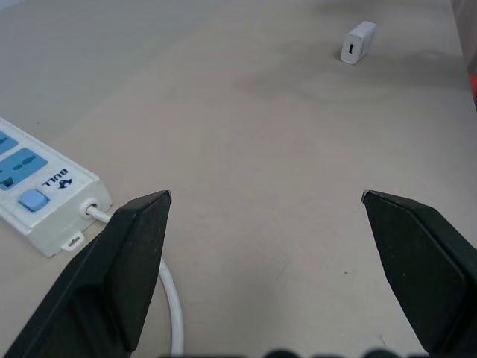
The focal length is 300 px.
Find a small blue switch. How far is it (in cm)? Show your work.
Pixel: (31, 200)
Opposite edges: (25, 207), (40, 192)
Span in pixels = √((40 - 25)² + (207 - 192)²) = 21 px
True span ≈ 1.2 cm
Depth = focal length · true span / span in pixels = 300 · 1.2 / 21 = 17.1 cm
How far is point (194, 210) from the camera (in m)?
0.229
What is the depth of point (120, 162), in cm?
26.2
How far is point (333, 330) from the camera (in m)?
0.171
